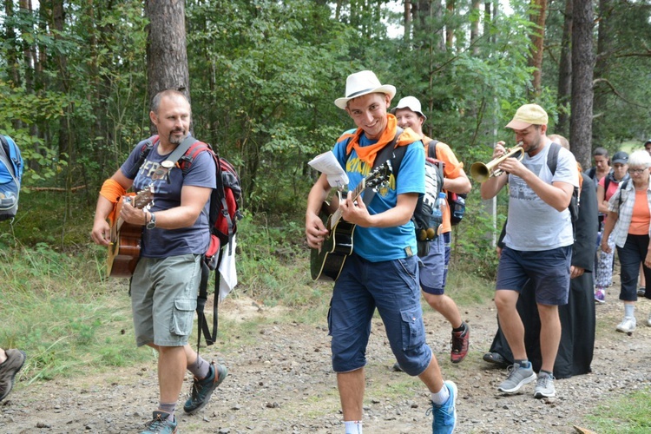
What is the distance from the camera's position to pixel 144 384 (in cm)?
504

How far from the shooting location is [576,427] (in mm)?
4141

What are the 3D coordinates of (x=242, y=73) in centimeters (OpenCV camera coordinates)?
(-122, -211, 908)

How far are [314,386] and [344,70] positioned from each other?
6.19m

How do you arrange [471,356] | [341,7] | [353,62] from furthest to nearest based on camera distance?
[341,7] > [353,62] > [471,356]

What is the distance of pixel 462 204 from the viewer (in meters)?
5.83

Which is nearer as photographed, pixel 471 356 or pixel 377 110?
pixel 377 110

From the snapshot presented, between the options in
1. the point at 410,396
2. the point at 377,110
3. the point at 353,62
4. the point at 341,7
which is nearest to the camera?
the point at 377,110

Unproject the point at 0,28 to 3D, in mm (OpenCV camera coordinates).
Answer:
(-5003, -2905, 9492)

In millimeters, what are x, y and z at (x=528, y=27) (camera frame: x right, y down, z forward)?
(3135, -2933, 9539)

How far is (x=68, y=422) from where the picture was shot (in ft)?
13.8

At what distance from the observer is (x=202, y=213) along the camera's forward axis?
153 inches

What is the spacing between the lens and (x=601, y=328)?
299 inches

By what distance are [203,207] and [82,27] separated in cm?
677

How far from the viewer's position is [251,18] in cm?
993

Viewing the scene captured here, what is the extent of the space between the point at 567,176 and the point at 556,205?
258 millimetres

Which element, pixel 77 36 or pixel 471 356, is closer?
pixel 471 356

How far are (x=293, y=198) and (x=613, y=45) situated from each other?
1269 centimetres

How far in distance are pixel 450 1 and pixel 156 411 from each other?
25.9 feet

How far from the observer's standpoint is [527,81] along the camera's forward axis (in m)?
9.58

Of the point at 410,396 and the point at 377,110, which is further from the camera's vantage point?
the point at 410,396

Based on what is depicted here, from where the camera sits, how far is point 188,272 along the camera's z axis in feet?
12.3

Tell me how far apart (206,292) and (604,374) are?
12.6 feet
